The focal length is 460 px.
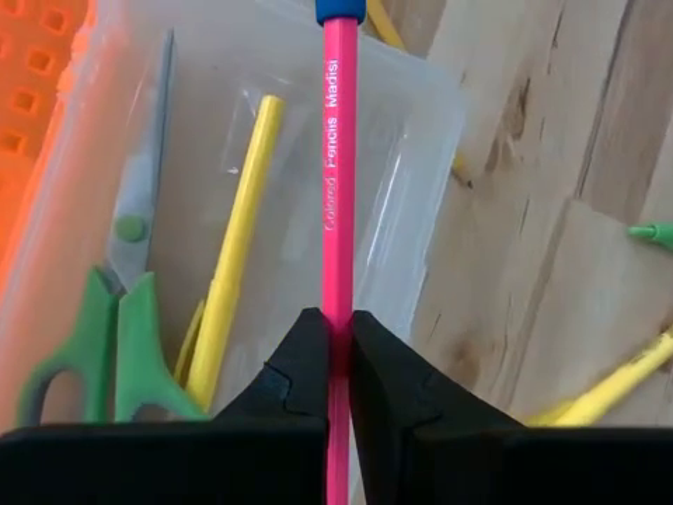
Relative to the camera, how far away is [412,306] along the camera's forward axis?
0.677 feet

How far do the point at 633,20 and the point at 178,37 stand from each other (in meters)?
0.222

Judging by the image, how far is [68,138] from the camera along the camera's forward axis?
0.138 meters

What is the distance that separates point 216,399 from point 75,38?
6.05 inches

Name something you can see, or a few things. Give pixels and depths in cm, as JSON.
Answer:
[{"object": "pink pencil about mid-length", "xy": [338, 302], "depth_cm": 10.0}, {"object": "yellow pen", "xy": [230, 267], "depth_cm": 17.5}]

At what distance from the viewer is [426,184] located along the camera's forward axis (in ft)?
0.607

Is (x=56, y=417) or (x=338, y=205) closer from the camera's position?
(x=338, y=205)

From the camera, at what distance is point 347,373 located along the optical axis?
9.1 cm

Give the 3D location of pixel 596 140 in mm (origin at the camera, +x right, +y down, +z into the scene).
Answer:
(128, -55, 233)

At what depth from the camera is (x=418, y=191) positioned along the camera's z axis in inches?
7.45

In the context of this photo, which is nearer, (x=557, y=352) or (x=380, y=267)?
(x=380, y=267)

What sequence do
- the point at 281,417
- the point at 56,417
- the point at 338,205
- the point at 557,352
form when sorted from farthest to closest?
the point at 557,352 > the point at 56,417 > the point at 338,205 > the point at 281,417

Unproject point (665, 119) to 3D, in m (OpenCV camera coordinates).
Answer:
(0.167, -0.067, 0.243)

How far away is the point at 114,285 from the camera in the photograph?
16.5 centimetres

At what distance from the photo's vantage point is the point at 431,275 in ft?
0.691

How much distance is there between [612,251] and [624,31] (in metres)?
0.111

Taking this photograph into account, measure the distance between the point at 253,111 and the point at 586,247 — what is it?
0.172 meters

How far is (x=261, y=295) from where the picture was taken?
0.188 m
